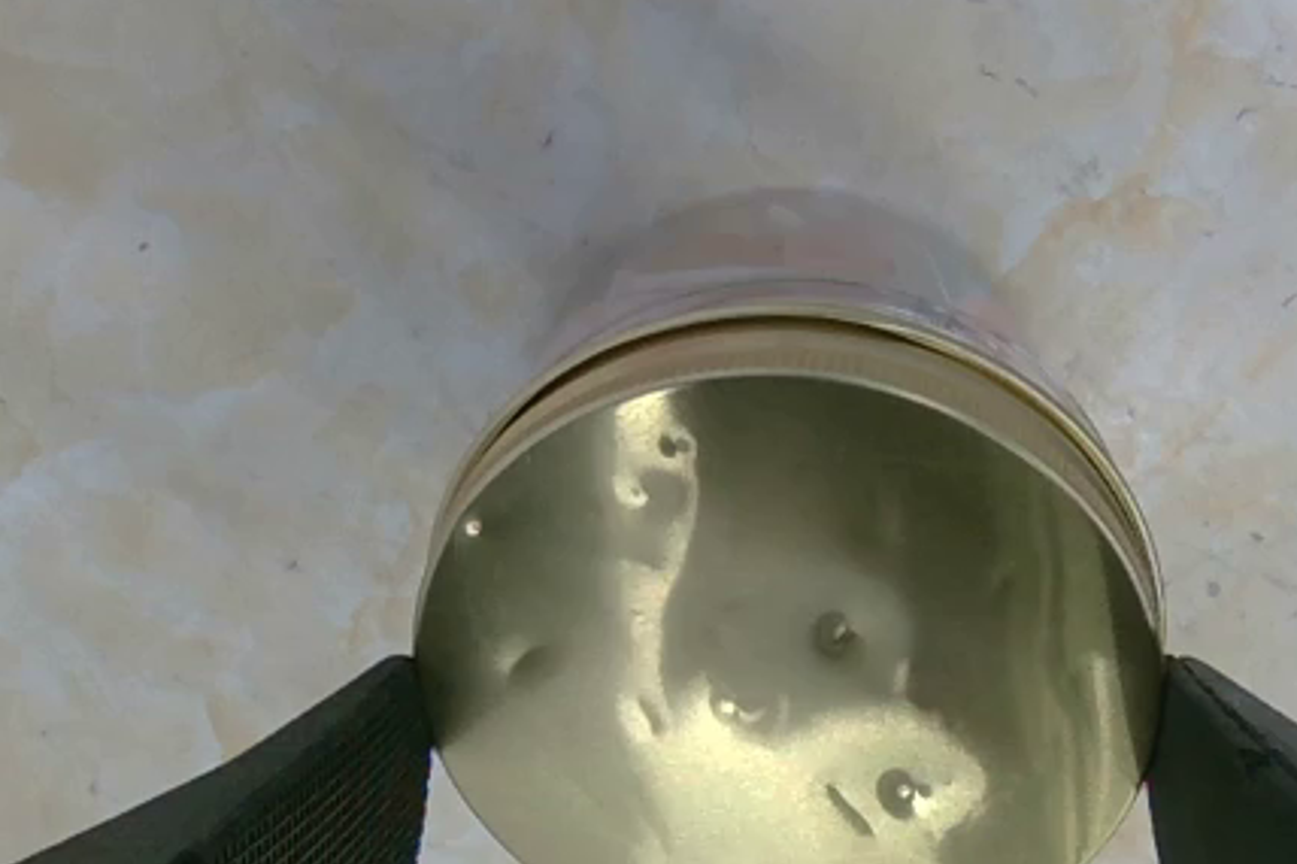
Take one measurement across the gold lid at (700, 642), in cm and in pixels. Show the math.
True span ≈ 7.6 cm
Edge pixels: (419, 642), (1156, 642)
Span in pixels = 1156 − 419 = 737 px
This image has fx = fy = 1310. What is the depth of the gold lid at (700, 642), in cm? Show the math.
Distance = focal length × true span ÷ span in pixels = 1310 × 7.6 ÷ 737 = 13.5 cm
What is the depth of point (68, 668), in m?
0.223
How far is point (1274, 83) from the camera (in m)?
0.182
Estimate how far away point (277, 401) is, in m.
0.203
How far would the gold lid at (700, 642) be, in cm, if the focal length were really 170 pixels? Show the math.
Distance = focal length × true span ÷ span in pixels = 170 × 7.6 ÷ 737 = 1.8 cm
